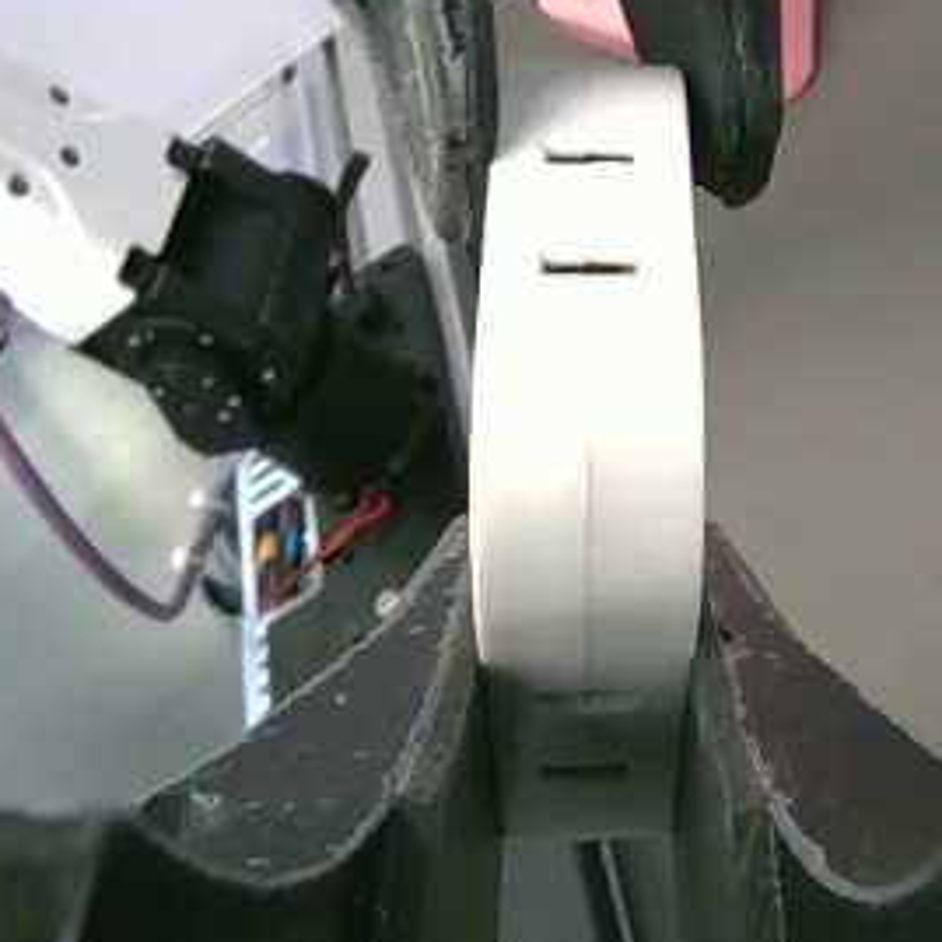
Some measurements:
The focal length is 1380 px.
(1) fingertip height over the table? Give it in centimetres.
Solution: 25 cm.
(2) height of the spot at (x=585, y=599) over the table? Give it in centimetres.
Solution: 29 cm.
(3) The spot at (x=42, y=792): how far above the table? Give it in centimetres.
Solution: 0 cm.
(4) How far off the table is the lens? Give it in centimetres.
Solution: 36 cm.
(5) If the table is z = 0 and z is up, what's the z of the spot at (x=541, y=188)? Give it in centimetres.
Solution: 30 cm.
